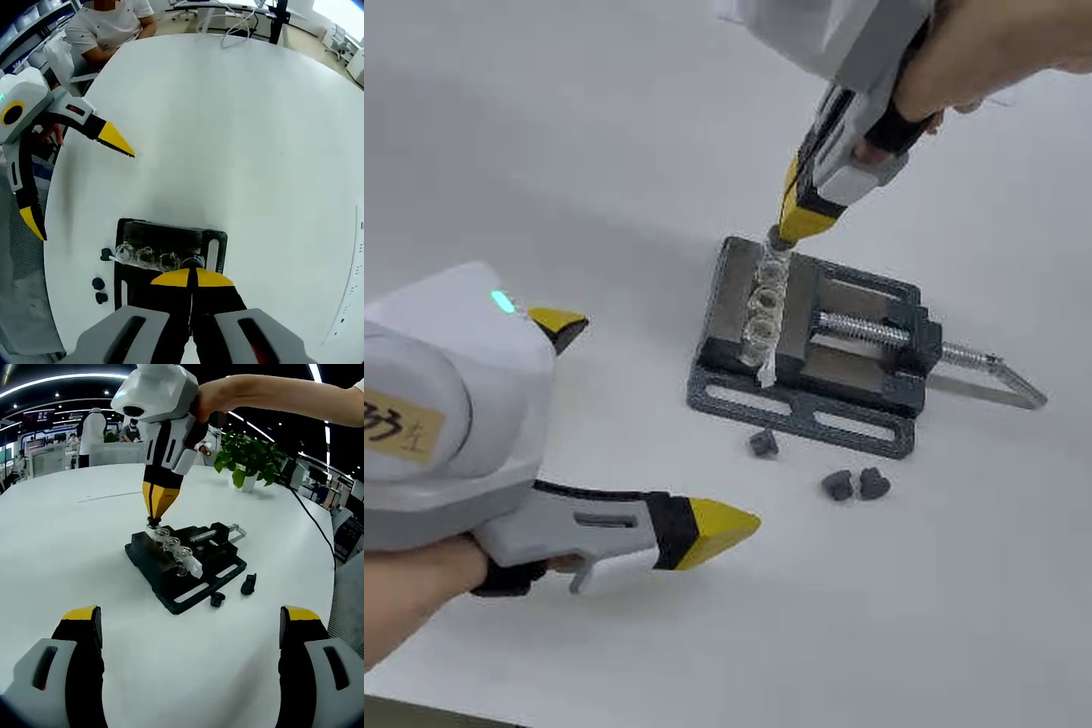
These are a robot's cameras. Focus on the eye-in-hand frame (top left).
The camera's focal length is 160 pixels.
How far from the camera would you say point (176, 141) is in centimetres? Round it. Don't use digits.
Twenty-two centimetres
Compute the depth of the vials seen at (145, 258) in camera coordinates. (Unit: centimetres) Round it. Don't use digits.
Fourteen centimetres
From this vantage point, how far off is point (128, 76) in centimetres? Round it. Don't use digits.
Twenty-eight centimetres
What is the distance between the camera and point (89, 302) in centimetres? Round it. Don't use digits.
Seventeen centimetres
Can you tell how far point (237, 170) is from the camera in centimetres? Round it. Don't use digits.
Twenty centimetres
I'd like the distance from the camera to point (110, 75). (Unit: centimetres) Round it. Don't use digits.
Thirty centimetres
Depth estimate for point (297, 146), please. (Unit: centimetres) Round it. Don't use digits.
Twenty centimetres
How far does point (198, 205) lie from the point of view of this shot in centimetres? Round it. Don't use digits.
Nineteen centimetres
